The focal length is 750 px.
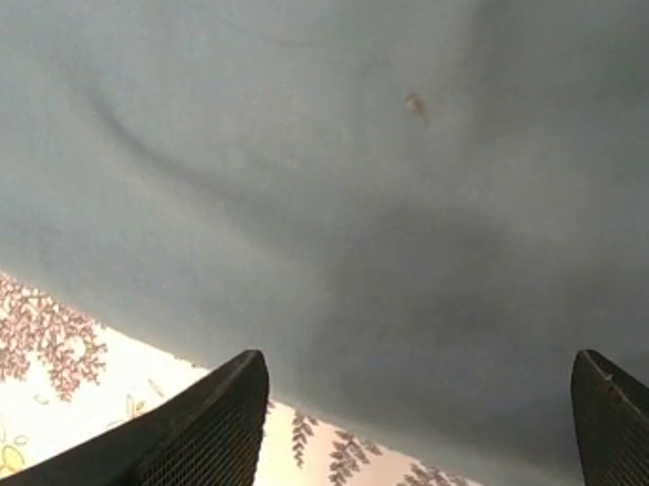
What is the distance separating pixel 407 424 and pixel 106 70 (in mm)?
119

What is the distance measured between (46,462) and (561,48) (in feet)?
0.383

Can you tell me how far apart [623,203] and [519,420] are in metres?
0.055

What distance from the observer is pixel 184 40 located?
0.620ft

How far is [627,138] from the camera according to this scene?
14.3cm

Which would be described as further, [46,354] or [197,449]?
[46,354]

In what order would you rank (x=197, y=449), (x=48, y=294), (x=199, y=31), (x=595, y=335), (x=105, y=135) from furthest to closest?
(x=48, y=294), (x=105, y=135), (x=199, y=31), (x=595, y=335), (x=197, y=449)

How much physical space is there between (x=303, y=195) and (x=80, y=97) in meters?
0.070

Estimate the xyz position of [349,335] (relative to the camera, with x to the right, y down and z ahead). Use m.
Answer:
(0.006, 0.023, 0.183)

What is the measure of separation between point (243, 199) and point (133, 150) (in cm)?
3.5

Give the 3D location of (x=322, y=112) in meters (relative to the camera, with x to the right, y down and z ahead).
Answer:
(0.000, -0.030, 0.175)

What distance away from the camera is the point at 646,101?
0.459 feet

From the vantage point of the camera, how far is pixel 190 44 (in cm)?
18.8

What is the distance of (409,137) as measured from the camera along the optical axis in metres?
0.165

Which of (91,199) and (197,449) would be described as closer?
(197,449)

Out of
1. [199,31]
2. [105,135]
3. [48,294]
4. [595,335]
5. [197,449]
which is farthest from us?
[48,294]

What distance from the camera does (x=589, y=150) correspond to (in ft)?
0.482

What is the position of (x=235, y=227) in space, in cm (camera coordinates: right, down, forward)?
(-2.2, -0.4, 19.3)

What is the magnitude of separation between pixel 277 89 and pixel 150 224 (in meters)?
0.054

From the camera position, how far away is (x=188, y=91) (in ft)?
0.627

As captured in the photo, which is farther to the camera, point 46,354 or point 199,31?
point 46,354

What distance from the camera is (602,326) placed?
0.152m

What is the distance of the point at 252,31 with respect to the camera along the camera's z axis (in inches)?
7.05
